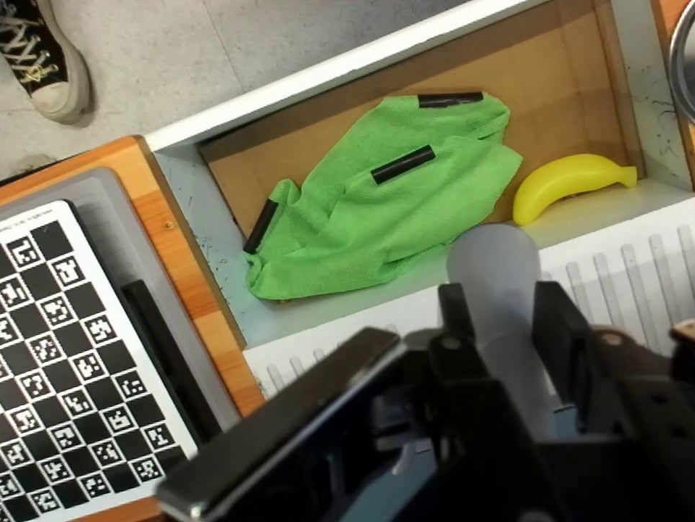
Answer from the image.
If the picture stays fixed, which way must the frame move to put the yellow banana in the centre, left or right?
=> right
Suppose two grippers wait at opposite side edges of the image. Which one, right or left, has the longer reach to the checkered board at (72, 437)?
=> right
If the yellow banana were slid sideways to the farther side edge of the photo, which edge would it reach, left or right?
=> left
